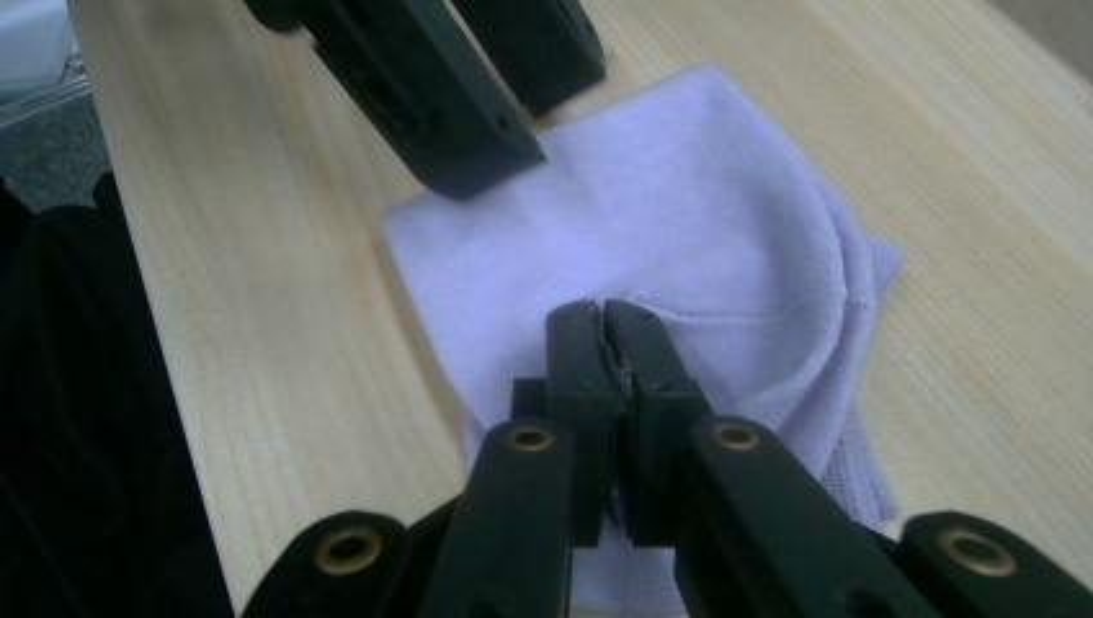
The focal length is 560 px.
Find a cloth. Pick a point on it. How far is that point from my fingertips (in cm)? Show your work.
Where the fingertips would meet: at (589, 341), depth ≈ 11.2 cm
Cloth: at (676, 215), depth ≈ 10.6 cm
Forward = object depth − fingertip depth = 10.6 − 11.2 = -0.6 cm
Right of the fingertips ≈ 1.6 cm
Down from the fingertips ≈ -2.4 cm
Straight-line distance = √(forward² + right² + down²) = √((-0.6)² + 1.6² + (-2.4)²) = 2.9 cm
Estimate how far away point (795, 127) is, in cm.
14.4
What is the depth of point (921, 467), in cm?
11.1
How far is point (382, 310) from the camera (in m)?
0.13
